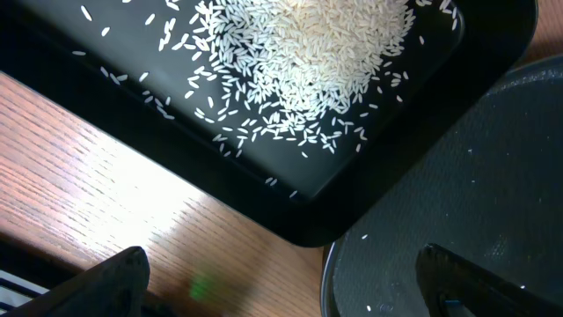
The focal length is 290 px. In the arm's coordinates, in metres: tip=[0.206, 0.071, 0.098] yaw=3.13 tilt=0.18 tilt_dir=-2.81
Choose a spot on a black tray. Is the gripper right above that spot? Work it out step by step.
Black tray: pixel (454, 66)
Where the gripper would land: (256, 147)
Error right in the picture ≈ 0.130 m
Error up in the picture ≈ 0.053 m
Picture right, in the arm's axes = (cos(yaw), sin(yaw)) = (cos(3.13), sin(3.13)) = (-1.000, 0.012)
Picture up, in the arm's axes = (-sin(yaw), cos(yaw)) = (-0.012, -1.000)
Move = error right × picture right + error up × picture up = 0.130 × (-1.000, 0.012) + 0.053 × (-0.012, -1.000) = (-0.131, -0.051) m
Target = tip + move = (0.206, 0.071) + (-0.131, -0.051) = (0.075, 0.020) m
Length of the move = √((-0.131)² + (-0.051)²) = 0.141 m
Lined up (within 0.02 m)? 0.141 ≥ 0.02, so no
